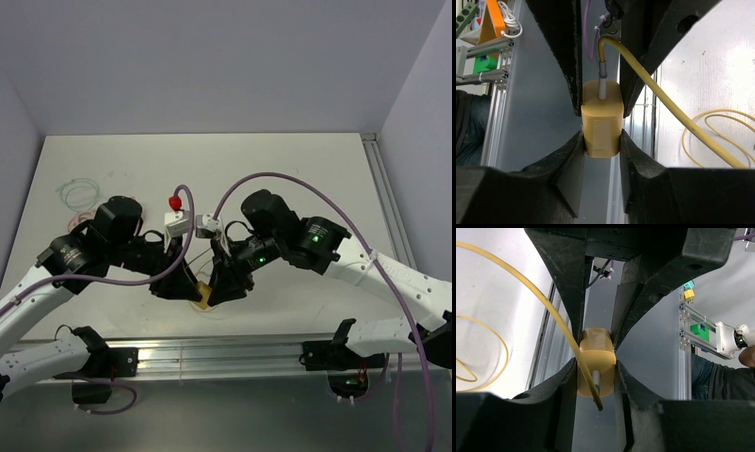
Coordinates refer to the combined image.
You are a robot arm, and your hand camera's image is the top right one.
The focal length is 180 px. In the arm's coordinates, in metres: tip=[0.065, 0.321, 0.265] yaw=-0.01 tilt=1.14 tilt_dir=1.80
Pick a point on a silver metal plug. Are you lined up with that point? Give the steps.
Silver metal plug: at (602, 86)
Going straight down, the gripper lands at: (663, 143)
Error right in the picture ≈ 0.020 m, after correcting for the viewing angle (in raw pixels, the point is left of the landing spot)
Error up in the picture ≈ 0.025 m
Picture right, in the arm's axes = (cos(yaw), sin(yaw)) = (cos(-0.01), sin(-0.01)) = (1.000, -0.010)
Picture up, in the arm's axes = (-sin(yaw), cos(yaw)) = (0.010, 1.000)
Move = error right * picture right + error up * picture up = 0.020 * (1.000, -0.010) + 0.025 * (0.010, 1.000) = (0.020, 0.025) m
Target = tip + move = (0.065, 0.321) + (0.020, 0.025) = (0.085, 0.346) m
Length of the move = sqrt(0.020^2 + 0.025^2) = 0.032 m
Lined up (within 0.02 m)? 0.032 >= 0.02, so no
